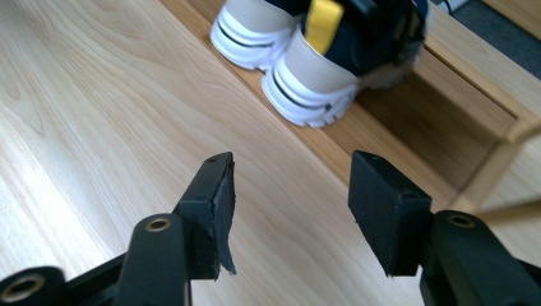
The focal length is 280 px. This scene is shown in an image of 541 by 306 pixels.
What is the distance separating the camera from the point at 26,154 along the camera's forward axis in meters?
0.243

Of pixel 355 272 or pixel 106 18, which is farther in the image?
pixel 106 18

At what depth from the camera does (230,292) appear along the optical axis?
0.717 ft

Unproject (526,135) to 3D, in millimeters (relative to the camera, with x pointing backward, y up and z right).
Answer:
(-303, 19, 282)

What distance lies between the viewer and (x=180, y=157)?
0.257 metres

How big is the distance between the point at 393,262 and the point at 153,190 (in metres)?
0.216

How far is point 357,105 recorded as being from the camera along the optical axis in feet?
0.981

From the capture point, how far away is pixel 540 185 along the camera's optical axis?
0.931 ft

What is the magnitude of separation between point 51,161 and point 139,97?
0.312ft

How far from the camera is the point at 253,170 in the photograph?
26.0 centimetres

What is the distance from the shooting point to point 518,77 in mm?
341

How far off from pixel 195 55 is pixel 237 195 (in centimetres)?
16.5

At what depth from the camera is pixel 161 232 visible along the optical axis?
64 millimetres

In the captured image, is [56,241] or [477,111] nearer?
[56,241]

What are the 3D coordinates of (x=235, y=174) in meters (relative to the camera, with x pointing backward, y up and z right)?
(-0.257, -0.020, -0.032)

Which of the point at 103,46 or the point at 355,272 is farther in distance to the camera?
the point at 103,46

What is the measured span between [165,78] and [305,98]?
150 millimetres

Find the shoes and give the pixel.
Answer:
(300,58)
